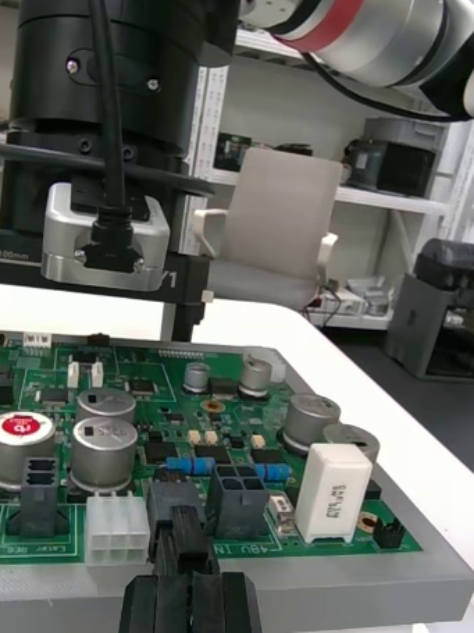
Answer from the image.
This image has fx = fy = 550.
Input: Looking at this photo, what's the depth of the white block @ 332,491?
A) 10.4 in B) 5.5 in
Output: B
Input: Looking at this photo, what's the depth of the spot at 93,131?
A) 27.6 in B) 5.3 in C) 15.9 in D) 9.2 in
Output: D
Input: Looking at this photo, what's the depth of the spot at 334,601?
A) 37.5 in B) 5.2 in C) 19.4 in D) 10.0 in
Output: B
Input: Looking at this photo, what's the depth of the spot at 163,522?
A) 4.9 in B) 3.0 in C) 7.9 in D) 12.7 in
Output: A
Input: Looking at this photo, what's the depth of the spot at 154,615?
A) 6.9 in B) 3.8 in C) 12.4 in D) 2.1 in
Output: B
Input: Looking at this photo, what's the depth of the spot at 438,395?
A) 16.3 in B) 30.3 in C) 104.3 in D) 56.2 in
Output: C
